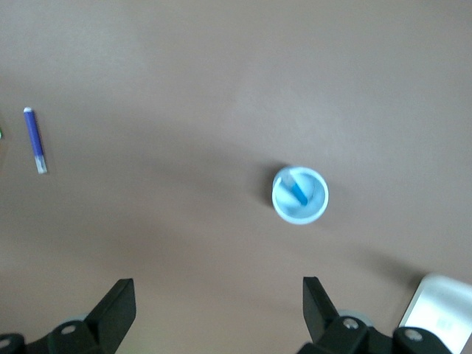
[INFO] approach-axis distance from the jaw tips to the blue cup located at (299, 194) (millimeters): 384
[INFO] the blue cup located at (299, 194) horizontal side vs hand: right
